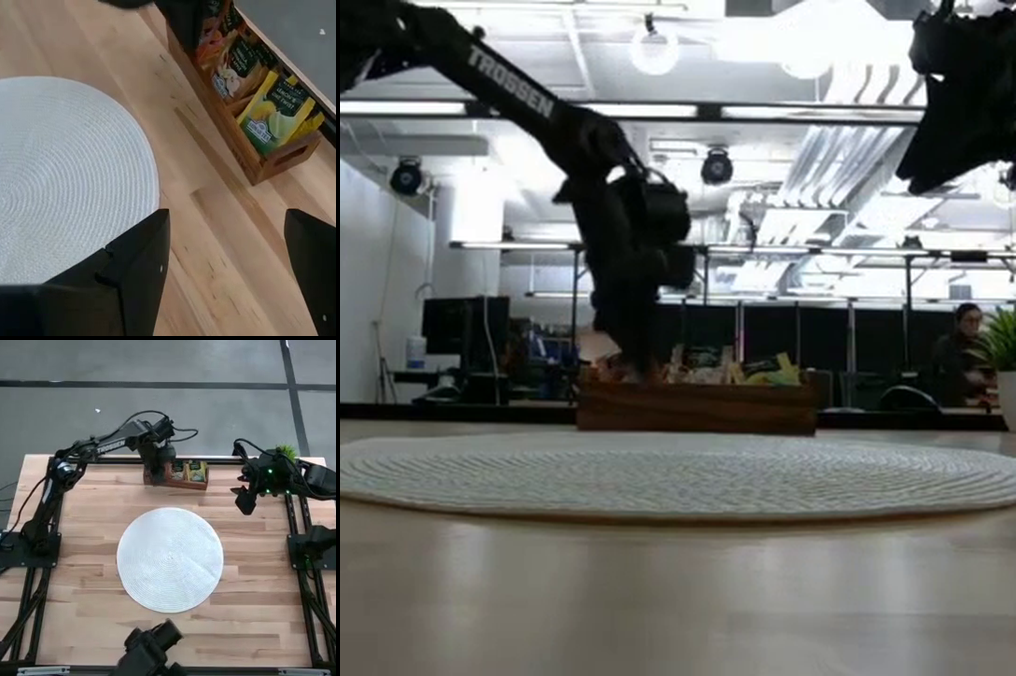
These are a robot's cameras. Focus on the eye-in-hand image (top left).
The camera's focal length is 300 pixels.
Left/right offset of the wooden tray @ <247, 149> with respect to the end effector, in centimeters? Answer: 3.6 centimeters to the right
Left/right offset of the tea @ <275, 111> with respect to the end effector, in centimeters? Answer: 6.6 centimeters to the right
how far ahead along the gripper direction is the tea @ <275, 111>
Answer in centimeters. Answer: roughly 22.5 centimeters
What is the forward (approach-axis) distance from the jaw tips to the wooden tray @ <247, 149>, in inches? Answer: roughly 8.4 inches
